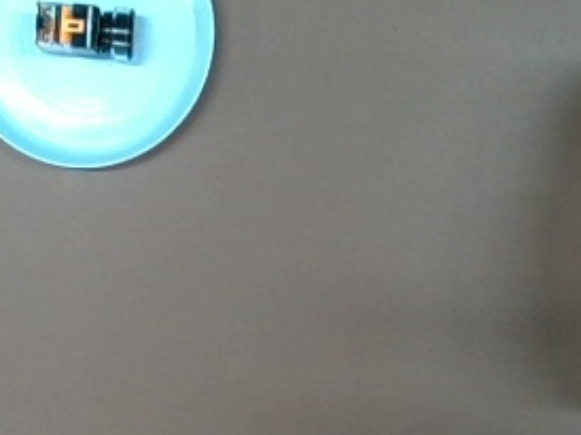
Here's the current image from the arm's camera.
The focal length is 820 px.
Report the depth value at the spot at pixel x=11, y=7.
About 23.1 in from the camera.
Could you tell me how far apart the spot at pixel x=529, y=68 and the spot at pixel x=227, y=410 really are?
Roughly 13.0 in.
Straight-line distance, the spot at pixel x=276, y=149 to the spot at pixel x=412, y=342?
approx 7.0 in
